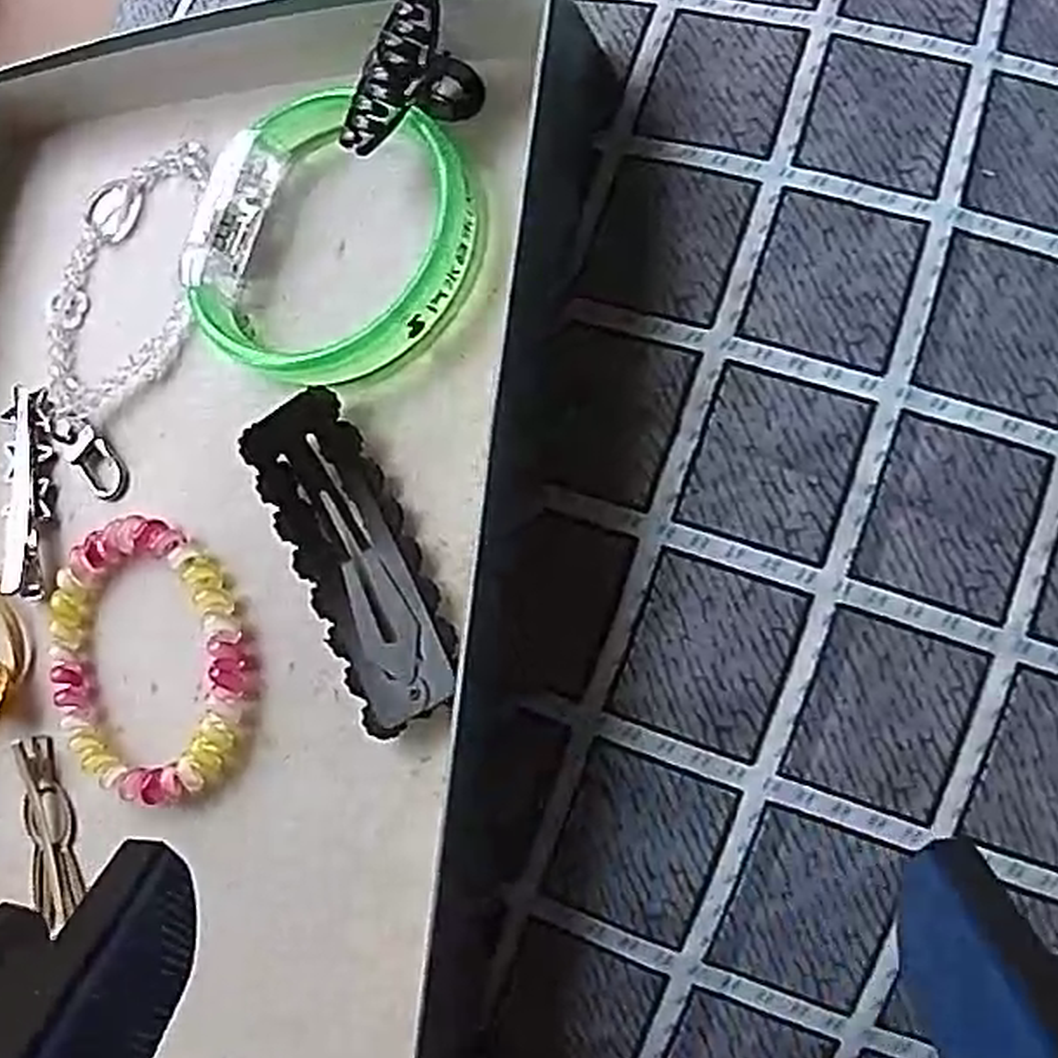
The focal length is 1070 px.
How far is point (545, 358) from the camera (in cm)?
23.0
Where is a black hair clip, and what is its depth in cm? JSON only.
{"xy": [333, 509], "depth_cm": 24.4}
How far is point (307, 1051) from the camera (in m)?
0.24
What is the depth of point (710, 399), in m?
0.23
